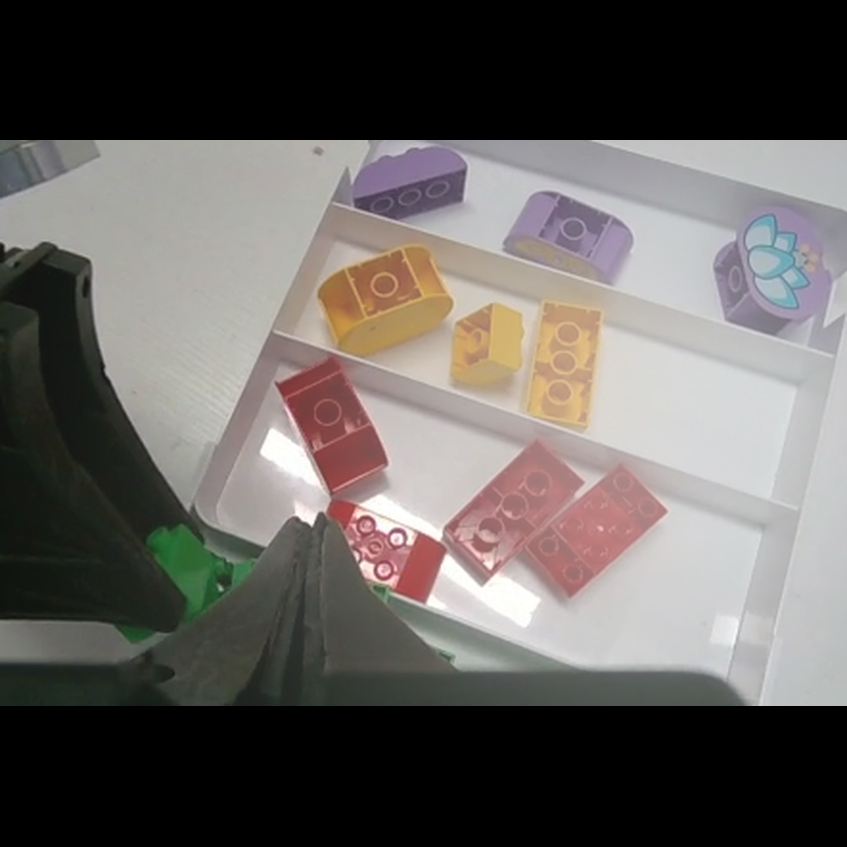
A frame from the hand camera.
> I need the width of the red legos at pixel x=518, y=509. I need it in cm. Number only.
3.1
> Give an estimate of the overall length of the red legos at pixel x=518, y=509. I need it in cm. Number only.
6.7
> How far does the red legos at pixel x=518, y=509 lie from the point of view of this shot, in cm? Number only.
36.0
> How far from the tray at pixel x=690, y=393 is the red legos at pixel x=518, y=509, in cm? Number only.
11.5
